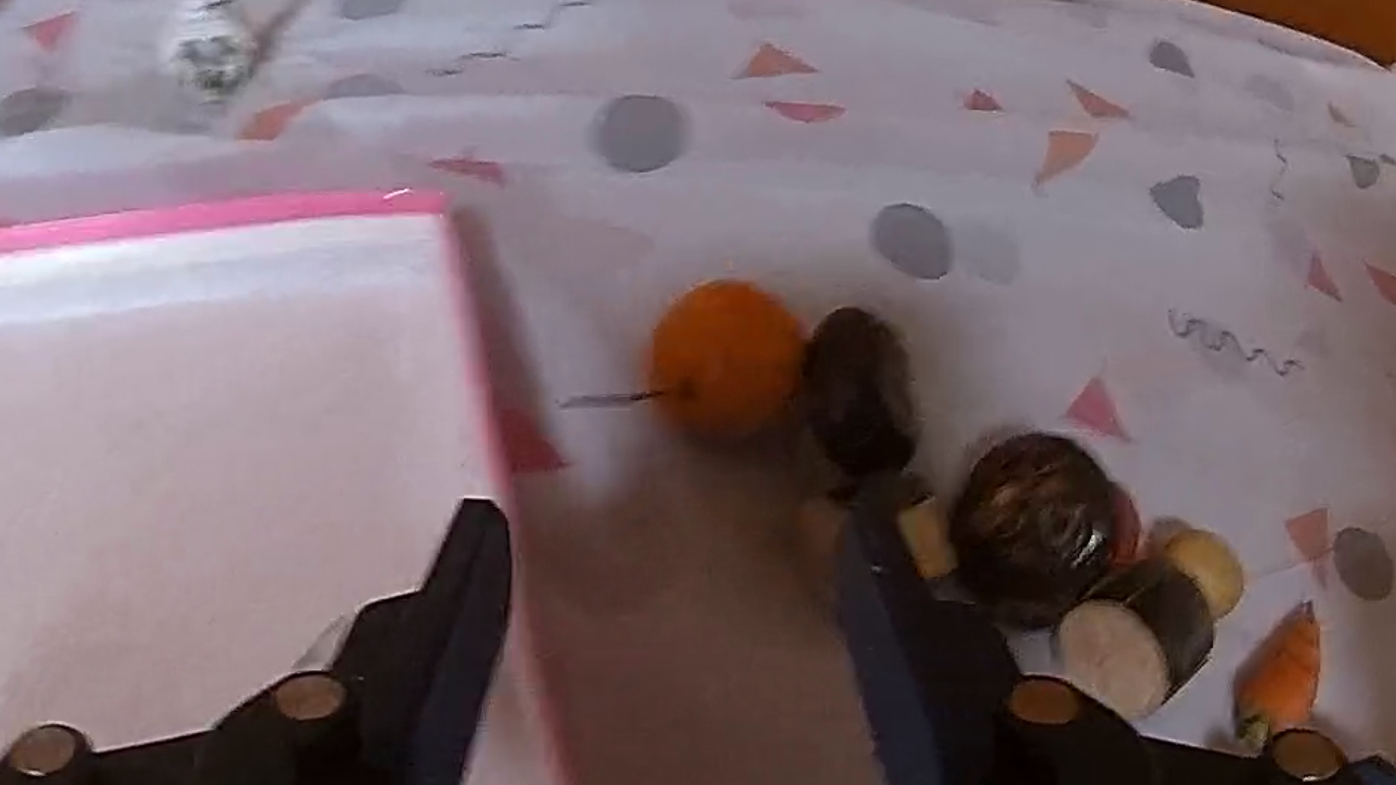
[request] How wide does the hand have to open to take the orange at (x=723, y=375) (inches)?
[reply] 1.4 in
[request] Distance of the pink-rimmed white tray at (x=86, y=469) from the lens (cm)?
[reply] 18.7 cm
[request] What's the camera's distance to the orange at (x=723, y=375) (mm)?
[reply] 215 mm
